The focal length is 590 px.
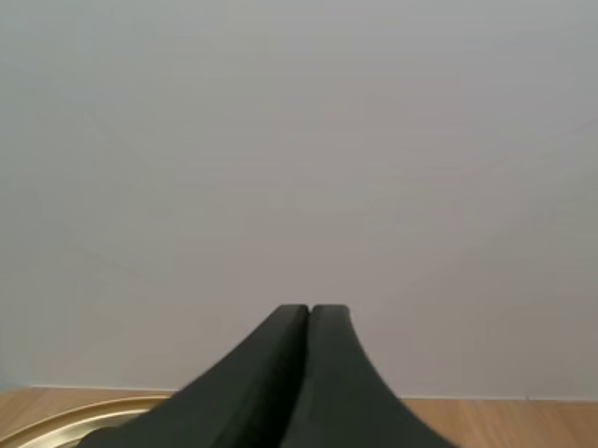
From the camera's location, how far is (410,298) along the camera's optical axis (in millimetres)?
487

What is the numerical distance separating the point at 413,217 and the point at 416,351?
118 millimetres

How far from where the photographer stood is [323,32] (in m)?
0.43

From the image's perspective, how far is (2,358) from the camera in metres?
0.56

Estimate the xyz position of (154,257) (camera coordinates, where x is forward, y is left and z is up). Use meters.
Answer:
(0.514, 0.120, -0.028)

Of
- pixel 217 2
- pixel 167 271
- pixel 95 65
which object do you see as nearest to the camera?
pixel 217 2

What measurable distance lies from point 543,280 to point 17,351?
0.46m

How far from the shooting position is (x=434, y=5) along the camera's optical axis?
16.38 inches

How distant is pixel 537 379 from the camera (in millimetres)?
487

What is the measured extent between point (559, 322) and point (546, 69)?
8.26 inches

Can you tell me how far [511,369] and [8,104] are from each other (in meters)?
0.47

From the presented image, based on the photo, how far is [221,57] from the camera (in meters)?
0.45

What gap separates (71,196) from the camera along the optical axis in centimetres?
50.8

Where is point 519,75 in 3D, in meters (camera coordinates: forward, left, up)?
(0.427, -0.169, 0.114)

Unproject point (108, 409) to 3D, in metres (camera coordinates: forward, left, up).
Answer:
(0.372, 0.112, -0.110)

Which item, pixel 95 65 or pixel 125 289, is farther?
pixel 125 289

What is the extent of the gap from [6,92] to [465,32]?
0.36m

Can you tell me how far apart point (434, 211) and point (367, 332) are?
0.394 feet

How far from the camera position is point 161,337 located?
0.54 m

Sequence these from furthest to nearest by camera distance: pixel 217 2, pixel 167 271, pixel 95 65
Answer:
pixel 167 271 > pixel 95 65 > pixel 217 2

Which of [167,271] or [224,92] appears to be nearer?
[224,92]

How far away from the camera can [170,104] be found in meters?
0.47
